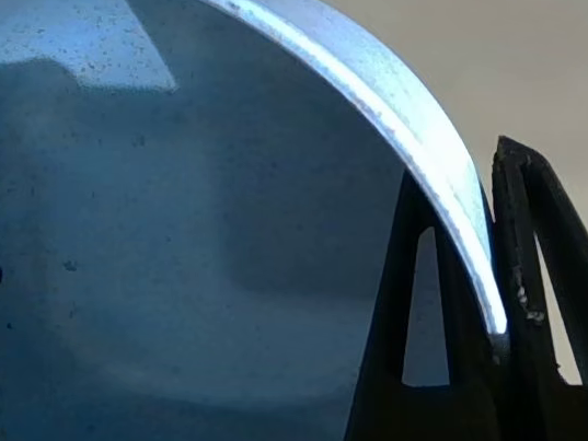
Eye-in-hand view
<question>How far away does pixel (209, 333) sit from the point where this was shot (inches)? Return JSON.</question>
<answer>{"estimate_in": 7.0}</answer>
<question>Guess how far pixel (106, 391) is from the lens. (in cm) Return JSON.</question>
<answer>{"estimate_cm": 18.2}</answer>
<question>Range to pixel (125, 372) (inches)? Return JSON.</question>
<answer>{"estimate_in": 7.2}</answer>
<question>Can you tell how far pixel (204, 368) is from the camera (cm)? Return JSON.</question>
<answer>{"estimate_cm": 18.0}</answer>
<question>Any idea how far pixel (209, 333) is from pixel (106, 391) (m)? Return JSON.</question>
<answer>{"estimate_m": 0.028}</answer>
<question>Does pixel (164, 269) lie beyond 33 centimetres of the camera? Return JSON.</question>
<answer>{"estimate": false}</answer>
